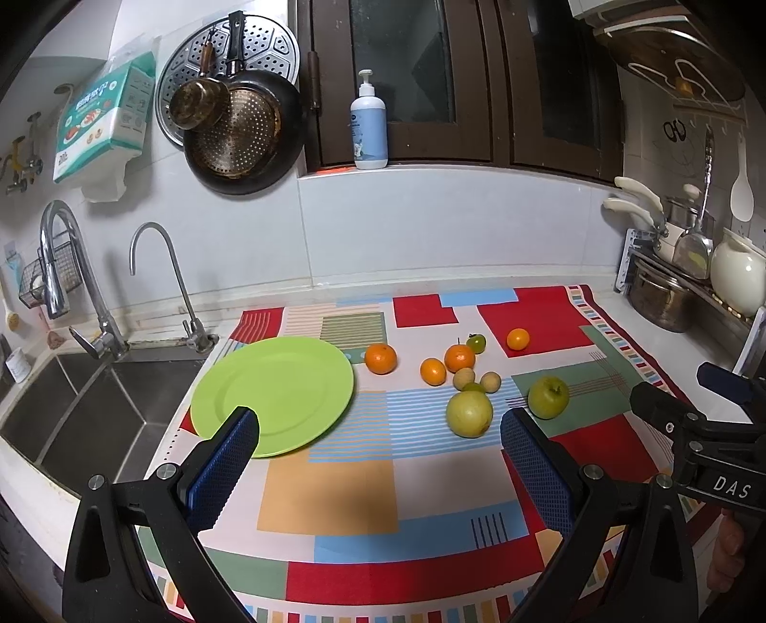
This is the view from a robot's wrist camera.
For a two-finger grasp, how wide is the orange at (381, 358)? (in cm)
4.3 cm

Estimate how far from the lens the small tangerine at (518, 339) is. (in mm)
394 mm

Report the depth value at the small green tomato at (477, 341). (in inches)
15.7 in

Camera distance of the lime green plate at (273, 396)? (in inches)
13.8 in

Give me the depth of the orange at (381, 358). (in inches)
14.6 in

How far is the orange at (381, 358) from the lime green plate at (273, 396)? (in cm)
14.6 cm

